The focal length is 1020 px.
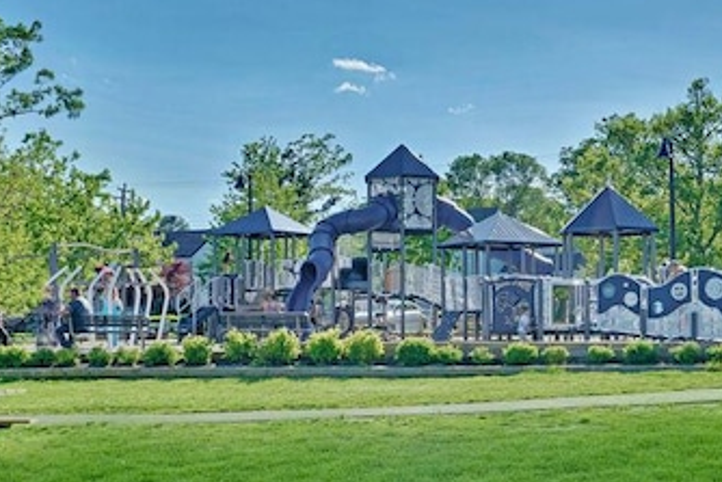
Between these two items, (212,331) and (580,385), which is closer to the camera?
(580,385)

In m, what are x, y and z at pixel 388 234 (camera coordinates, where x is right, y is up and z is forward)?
(0.94, 0.21, 34.84)

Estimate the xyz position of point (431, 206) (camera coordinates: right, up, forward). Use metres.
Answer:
(2.22, 1.08, 32.06)

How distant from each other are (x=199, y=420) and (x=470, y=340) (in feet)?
44.8

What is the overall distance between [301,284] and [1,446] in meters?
21.7

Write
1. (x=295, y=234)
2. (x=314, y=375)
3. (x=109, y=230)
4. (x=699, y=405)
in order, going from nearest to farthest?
(x=699, y=405)
(x=314, y=375)
(x=295, y=234)
(x=109, y=230)

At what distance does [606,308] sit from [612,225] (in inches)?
180

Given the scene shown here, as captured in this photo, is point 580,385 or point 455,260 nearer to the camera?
point 580,385

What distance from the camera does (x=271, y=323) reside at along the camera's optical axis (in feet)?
93.4

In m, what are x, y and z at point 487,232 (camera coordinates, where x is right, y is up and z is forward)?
(3.90, 0.27, 31.18)

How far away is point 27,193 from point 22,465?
980 cm

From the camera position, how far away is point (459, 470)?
9.26 metres

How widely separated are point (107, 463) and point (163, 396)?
21.0ft

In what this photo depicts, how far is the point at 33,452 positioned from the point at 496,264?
41.5m

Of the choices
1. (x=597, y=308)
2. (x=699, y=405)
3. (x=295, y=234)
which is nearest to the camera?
(x=699, y=405)

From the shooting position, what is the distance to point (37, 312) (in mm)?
30362

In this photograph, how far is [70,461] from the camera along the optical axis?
1020cm

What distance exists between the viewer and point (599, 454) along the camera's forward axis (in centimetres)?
958

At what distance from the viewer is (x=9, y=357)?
22516mm

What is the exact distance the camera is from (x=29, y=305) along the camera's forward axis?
19.1 meters

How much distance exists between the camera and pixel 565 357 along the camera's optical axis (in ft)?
67.6

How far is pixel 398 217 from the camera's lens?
3208 centimetres

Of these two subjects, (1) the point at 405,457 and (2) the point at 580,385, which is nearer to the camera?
(1) the point at 405,457
